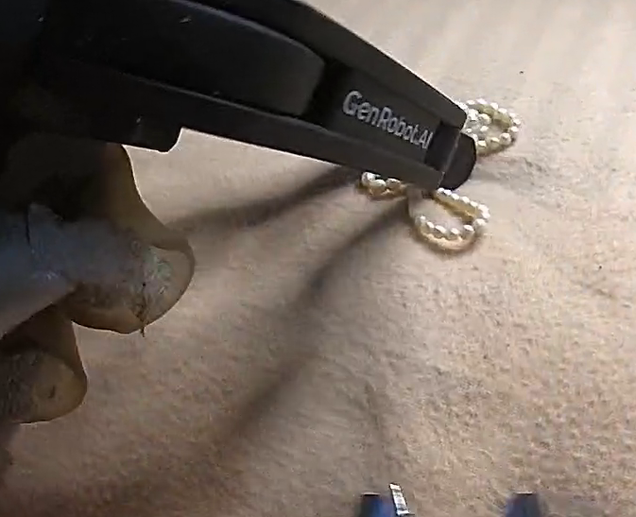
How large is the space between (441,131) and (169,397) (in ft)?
0.322

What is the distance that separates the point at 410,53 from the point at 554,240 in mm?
117

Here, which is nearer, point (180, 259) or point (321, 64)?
point (321, 64)

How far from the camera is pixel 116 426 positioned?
0.493 ft

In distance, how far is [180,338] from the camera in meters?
0.163

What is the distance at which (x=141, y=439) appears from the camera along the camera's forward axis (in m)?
0.145

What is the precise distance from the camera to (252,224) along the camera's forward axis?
0.184 metres

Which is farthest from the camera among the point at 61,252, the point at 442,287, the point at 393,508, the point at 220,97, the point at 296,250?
the point at 296,250

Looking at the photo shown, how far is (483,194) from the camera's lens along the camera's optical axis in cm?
16.9

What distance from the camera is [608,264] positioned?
0.143 m

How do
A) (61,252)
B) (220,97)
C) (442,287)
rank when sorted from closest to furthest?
1. (220,97)
2. (61,252)
3. (442,287)

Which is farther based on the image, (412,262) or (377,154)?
(412,262)

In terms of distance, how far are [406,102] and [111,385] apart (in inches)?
4.60

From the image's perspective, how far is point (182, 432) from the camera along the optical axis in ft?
0.470

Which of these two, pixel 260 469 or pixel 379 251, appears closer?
pixel 260 469

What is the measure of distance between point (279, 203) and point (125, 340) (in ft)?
0.210

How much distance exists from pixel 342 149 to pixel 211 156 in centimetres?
13.7

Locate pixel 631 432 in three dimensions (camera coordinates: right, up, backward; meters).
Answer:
(0.070, -0.038, -0.112)

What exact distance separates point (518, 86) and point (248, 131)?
0.159 m

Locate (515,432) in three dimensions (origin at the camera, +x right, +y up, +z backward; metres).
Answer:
(0.044, -0.039, -0.120)

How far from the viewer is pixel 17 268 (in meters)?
0.086

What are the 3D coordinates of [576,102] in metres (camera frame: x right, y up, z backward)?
(0.089, 0.059, -0.190)

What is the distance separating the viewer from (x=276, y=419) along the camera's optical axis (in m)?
0.138
